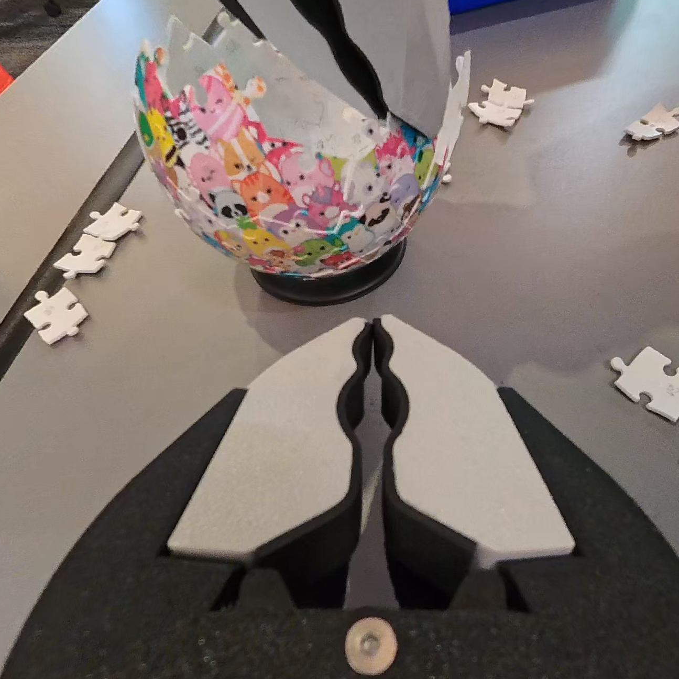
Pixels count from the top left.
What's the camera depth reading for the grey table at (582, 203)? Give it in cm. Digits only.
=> 23.7
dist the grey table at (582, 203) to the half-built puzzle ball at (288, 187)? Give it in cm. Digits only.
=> 18.6
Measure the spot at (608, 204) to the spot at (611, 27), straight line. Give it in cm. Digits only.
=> 22.3
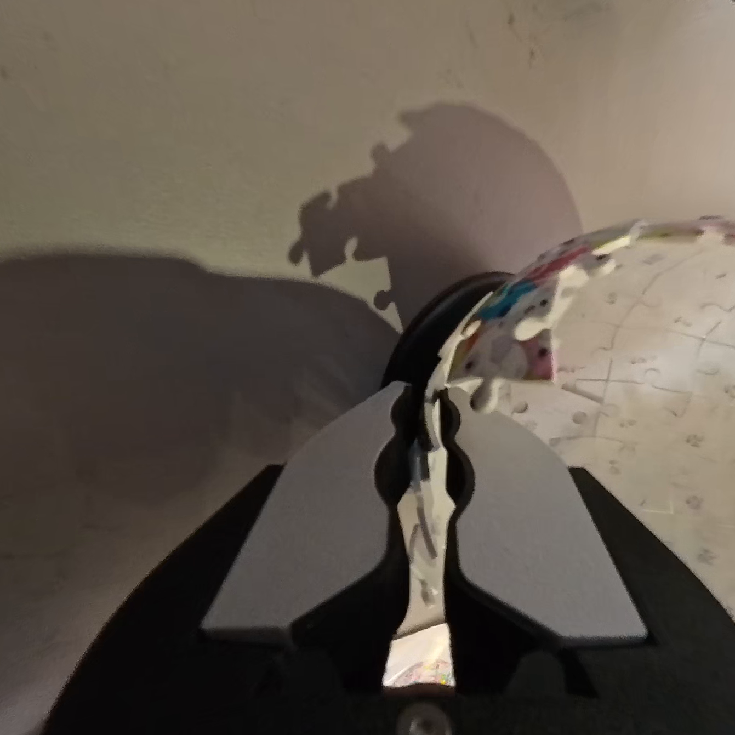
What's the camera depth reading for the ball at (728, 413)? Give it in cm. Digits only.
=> 13.6
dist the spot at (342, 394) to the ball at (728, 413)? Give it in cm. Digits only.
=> 13.3
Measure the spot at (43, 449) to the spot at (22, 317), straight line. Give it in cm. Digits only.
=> 3.1
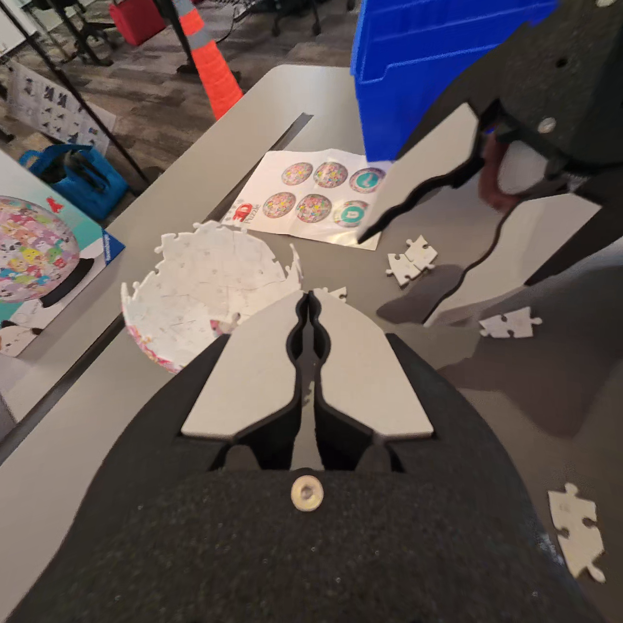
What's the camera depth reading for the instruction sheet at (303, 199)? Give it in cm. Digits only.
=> 33.5
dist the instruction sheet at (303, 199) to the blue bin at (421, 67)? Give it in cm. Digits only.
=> 16.6
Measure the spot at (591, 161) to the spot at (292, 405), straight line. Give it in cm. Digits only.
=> 15.1
